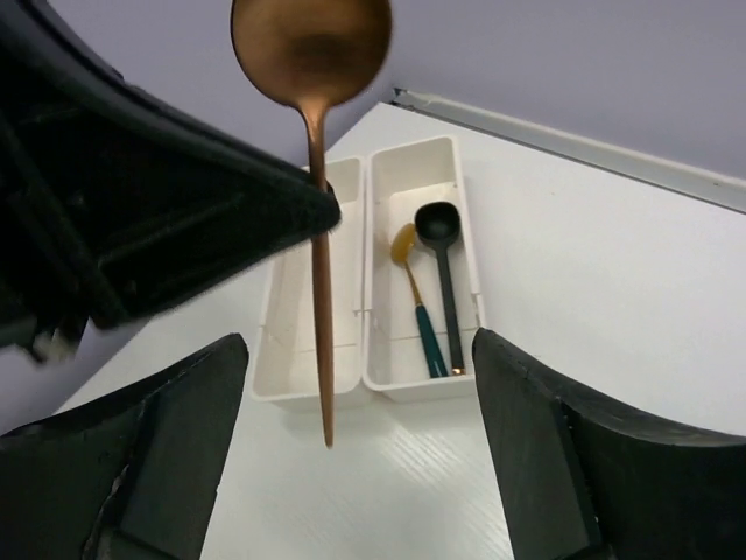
- sideways move to the teal handle @ (436, 364): right: 5.8 cm
- approach-axis distance from the jaw tips to the teal handle @ (436, 364): 11.7 cm
- the black spoon @ (436, 221) lateral displacement from the fingertips: right: 6.8 cm
- remaining gripper advance to the black spoon @ (436, 221): 26.7 cm
